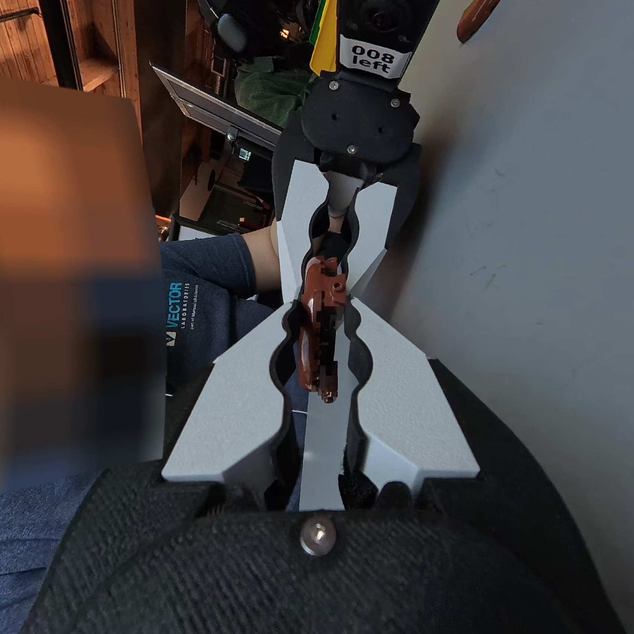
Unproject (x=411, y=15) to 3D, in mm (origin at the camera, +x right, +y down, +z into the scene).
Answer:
(41, -130, 133)

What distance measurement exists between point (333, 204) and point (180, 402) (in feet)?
0.59

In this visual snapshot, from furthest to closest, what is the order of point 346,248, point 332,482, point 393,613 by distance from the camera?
point 346,248 > point 332,482 > point 393,613

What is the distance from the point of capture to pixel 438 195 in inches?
8.09

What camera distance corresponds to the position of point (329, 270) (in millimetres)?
158

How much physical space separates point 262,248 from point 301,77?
115.6 cm

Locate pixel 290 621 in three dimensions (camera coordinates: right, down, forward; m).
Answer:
(-0.004, 0.042, 0.040)

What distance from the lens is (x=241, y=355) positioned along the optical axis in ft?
0.32

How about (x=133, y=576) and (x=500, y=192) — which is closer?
(x=133, y=576)

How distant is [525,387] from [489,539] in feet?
0.26

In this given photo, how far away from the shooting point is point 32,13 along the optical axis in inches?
122.17

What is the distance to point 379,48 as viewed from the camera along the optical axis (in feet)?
0.53

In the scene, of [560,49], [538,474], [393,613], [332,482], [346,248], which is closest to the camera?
[393,613]

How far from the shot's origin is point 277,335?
106 millimetres

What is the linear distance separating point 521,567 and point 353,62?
0.757 feet

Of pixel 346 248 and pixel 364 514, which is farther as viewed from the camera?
pixel 346 248

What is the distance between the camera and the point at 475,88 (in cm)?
19.9

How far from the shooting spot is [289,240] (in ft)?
0.61

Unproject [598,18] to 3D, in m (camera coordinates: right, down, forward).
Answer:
(0.116, -0.123, 0.126)

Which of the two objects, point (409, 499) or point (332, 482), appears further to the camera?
point (332, 482)

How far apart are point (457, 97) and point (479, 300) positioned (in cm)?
17.1

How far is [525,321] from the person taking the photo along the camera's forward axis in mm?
117

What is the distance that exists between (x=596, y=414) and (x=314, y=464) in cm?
24.0
